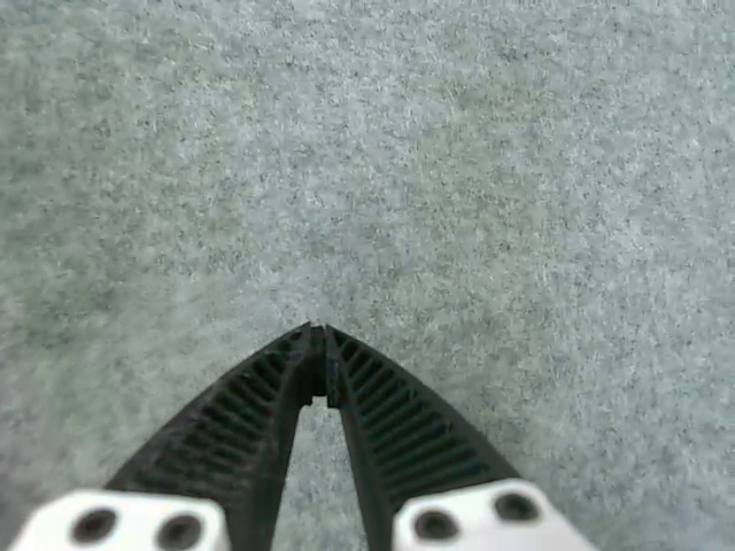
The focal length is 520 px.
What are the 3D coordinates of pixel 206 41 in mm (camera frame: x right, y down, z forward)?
(-56, -82, 190)

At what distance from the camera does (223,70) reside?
0.621ft

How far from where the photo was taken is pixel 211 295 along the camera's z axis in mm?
174

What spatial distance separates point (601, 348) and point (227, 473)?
16.1 cm

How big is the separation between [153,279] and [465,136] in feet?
0.416

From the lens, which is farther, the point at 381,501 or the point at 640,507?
the point at 640,507

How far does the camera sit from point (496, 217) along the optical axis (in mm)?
201

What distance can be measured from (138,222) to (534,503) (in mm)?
146

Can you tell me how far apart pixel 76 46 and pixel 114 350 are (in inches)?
4.08

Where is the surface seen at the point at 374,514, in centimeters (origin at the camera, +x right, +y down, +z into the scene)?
(0.2, 4.0, 8.6)

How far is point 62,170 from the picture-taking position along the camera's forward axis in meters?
0.169

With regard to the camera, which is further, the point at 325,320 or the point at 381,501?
the point at 325,320

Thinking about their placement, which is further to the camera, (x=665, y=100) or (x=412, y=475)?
(x=665, y=100)

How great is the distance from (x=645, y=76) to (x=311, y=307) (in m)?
0.177

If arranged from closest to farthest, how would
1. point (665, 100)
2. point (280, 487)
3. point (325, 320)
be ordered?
point (280, 487), point (325, 320), point (665, 100)

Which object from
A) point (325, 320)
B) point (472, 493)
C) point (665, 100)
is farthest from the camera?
point (665, 100)

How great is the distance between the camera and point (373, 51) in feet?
0.669

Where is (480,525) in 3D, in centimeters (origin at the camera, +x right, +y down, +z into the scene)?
(1.7, 3.6, 7.4)

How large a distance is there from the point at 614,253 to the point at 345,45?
0.438 feet

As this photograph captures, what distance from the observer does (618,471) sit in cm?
19.2

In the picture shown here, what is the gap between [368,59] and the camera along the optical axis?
20.3cm

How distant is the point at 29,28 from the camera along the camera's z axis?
0.571 feet

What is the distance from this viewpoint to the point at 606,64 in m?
0.224
